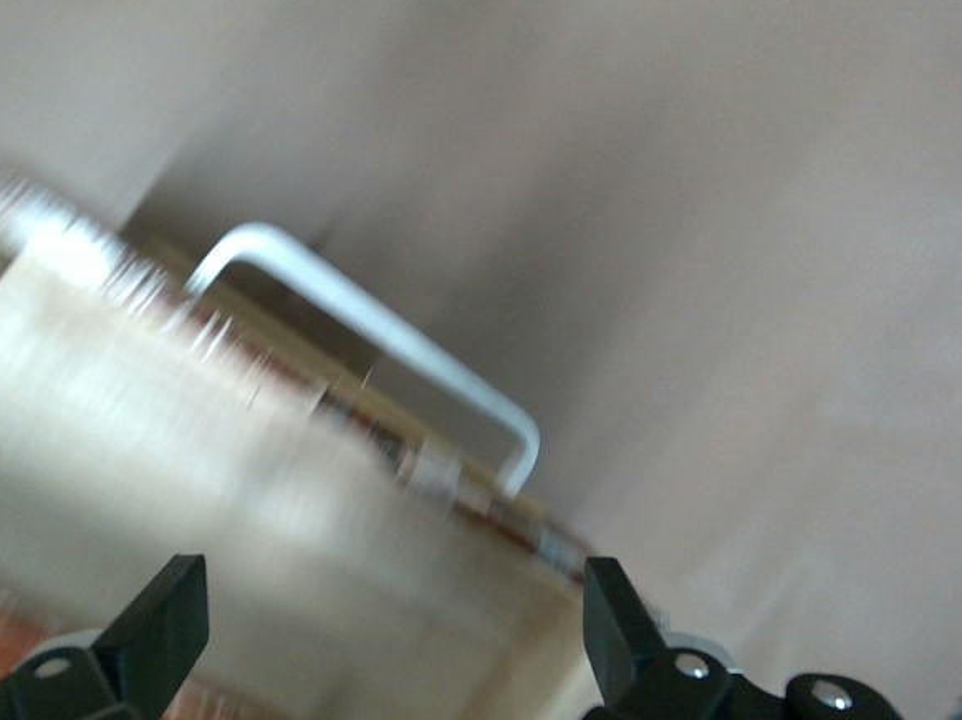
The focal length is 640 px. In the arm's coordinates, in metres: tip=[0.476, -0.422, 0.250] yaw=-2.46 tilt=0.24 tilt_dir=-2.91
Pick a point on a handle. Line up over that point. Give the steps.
Handle: at (264, 247)
Going straight down, the gripper lands at: (348, 404)
Gap right in the image ≈ -0.039 m
Gap up in the image ≈ 0.070 m
Image right, in the arm's axes = (cos(yaw), sin(yaw)) = (cos(-2.46), sin(-2.46)) = (-0.777, -0.630)
Image up, in the arm's axes = (-sin(yaw), cos(yaw)) = (0.630, -0.777)
Move = gap right · image right + gap up · image up = -0.039 · (-0.777, -0.630) + 0.070 · (0.630, -0.777) = (0.074, -0.030) m
Target = tip + move = (0.476, -0.422) + (0.074, -0.030) = (0.550, -0.452) m
Distance to move = √(0.074² + (-0.030)²) = 0.080 m
Already lined up (within 0.02 m)? 0.080 ≥ 0.02, so no
